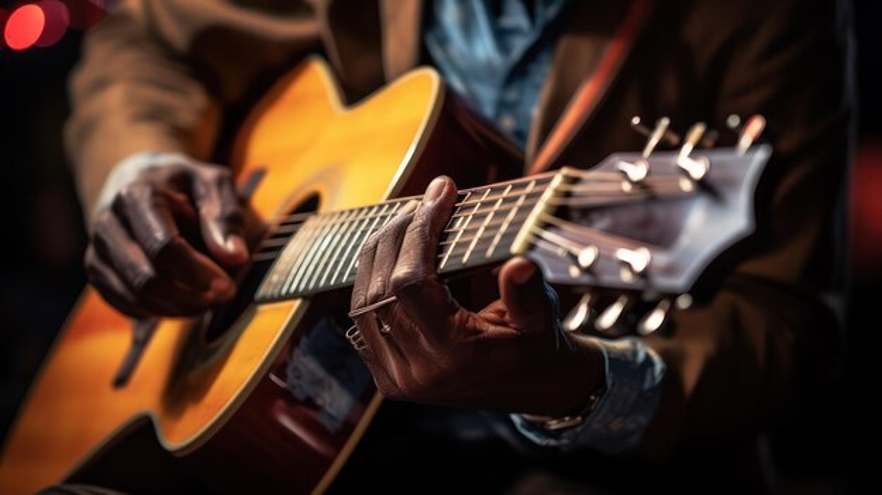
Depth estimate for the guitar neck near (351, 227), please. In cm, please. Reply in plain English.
The distance from the camera to the guitar neck near (351, 227) is 133.4 cm.

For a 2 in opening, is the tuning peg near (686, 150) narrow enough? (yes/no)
Yes.

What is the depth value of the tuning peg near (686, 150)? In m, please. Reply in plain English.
From the viewpoint of this photo, the tuning peg near (686, 150) is 1.167 m away.

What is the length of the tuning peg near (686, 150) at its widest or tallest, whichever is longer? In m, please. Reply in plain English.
Lengthwise, the tuning peg near (686, 150) comes in at around 0.046 m.

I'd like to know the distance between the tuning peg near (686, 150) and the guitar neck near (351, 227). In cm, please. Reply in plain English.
The direct distance between the tuning peg near (686, 150) and the guitar neck near (351, 227) works out to 33.5 cm.

